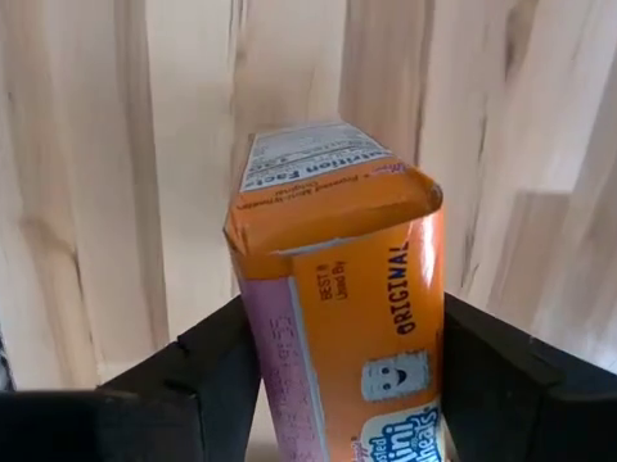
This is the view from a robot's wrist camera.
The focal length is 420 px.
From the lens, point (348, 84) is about 20.0 cm away.
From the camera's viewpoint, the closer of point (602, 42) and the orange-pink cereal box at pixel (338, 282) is the orange-pink cereal box at pixel (338, 282).
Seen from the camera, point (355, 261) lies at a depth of 7.1 cm.
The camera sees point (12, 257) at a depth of 22.2 cm.
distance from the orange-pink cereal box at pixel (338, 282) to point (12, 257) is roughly 22.3 cm
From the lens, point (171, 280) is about 23.2 cm away.
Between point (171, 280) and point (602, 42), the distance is 25.0 cm.
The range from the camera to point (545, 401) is 5.6 cm.
